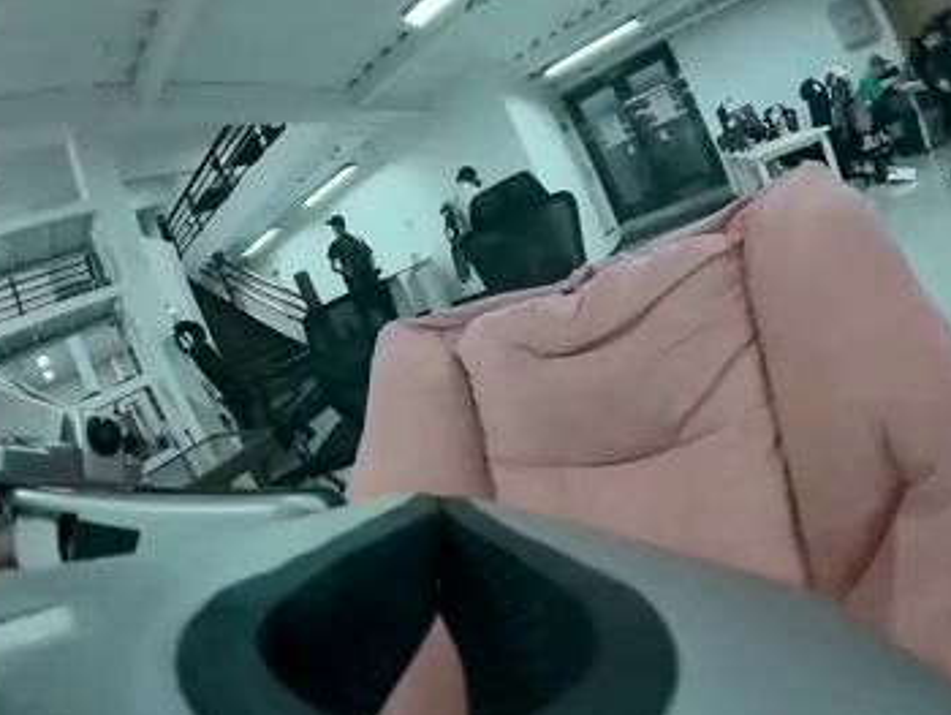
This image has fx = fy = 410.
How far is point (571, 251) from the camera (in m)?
1.704
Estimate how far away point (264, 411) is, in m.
2.237
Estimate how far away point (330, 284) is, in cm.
562.0
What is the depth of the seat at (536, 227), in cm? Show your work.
Actual span: about 51.0 cm
Endpoints: (467, 239), (579, 221)
Apparent span = sqrt((579 - 467)^2 + (239 - 221)^2) = 113 px
Distance from the camera = focal length * actual span / apparent span = 410 * 51.0 / 113 = 185.0 cm
